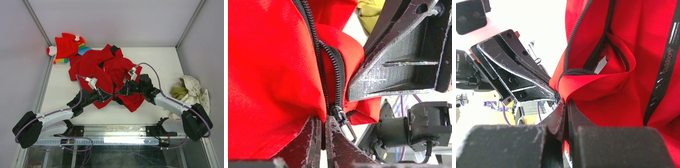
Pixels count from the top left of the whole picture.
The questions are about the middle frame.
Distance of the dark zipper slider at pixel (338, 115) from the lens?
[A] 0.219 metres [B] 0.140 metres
B
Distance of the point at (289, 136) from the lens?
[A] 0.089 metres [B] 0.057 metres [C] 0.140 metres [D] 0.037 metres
C
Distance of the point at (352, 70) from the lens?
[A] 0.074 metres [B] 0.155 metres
B
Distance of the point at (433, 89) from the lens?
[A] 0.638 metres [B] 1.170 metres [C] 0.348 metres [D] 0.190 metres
D
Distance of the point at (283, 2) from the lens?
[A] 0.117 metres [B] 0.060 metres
A
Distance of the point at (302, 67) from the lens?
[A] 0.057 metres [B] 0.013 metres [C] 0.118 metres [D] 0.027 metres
C
